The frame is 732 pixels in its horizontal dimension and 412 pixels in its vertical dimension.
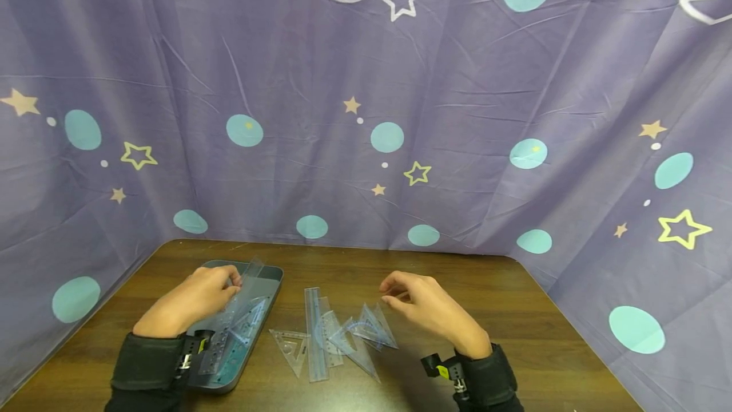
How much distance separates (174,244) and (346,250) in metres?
0.46

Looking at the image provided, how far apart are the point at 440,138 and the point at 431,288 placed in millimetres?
354

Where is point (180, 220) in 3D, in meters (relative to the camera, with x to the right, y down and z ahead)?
(-0.468, 0.042, 0.694)

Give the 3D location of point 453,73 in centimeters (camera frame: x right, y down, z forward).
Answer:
(17.3, -27.3, 49.7)

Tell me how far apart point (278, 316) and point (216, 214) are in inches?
13.00

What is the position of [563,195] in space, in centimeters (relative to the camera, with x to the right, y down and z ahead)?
(47.2, -2.9, 62.4)

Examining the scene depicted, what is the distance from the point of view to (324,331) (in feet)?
1.73

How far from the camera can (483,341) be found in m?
0.34

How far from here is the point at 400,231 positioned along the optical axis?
2.414 ft

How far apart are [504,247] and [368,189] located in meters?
0.44

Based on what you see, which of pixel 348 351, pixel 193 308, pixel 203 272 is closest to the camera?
pixel 193 308

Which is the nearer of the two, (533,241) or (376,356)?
(376,356)

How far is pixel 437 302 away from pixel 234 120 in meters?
0.52

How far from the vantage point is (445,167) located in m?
0.61

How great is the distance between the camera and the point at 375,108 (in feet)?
1.82

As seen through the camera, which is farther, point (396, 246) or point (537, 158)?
point (396, 246)

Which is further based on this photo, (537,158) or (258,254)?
(258,254)

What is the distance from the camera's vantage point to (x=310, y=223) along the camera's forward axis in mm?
722

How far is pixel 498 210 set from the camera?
67.0 cm

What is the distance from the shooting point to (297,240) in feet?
2.47

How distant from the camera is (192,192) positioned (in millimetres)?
641

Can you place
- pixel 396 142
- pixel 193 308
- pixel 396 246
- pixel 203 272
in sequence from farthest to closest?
pixel 396 246
pixel 396 142
pixel 203 272
pixel 193 308

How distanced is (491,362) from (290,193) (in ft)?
1.74
